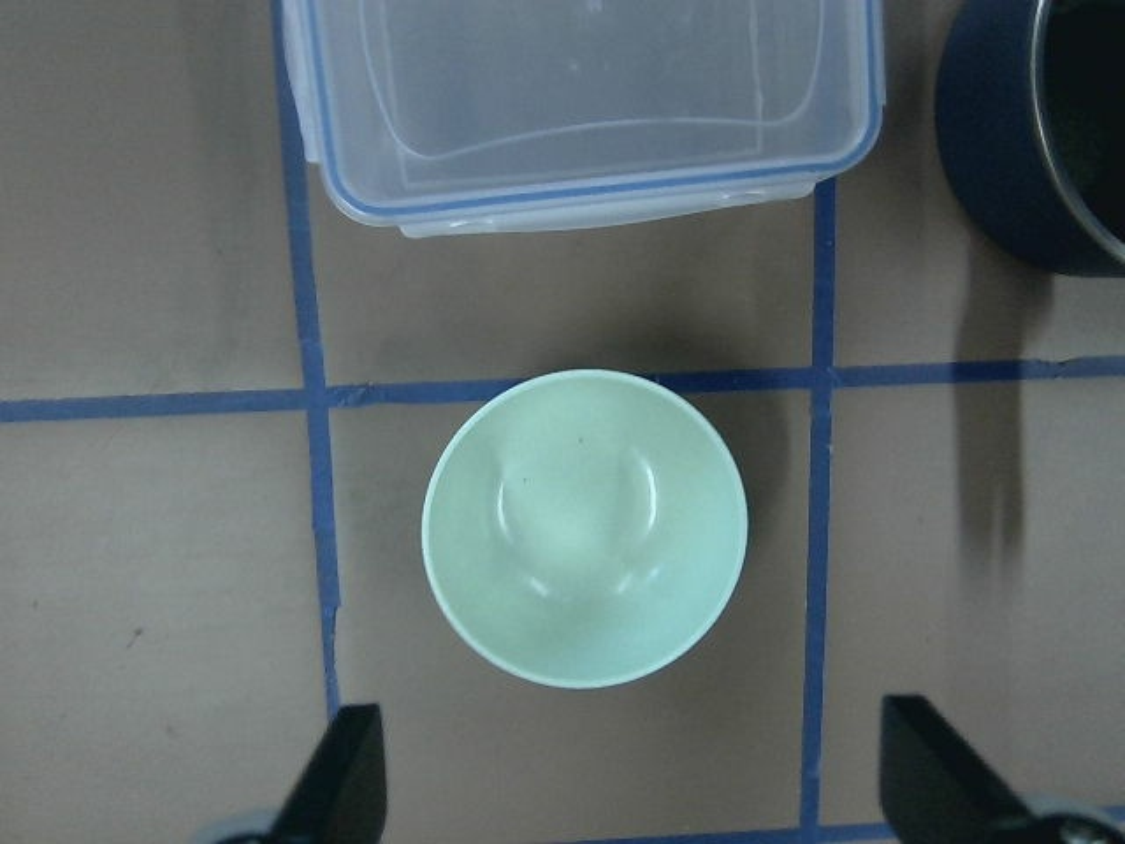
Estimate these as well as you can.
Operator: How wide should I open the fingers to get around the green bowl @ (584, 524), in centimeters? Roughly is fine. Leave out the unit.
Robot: 13
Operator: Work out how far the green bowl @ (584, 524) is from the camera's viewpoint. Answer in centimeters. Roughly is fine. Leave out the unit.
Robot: 39
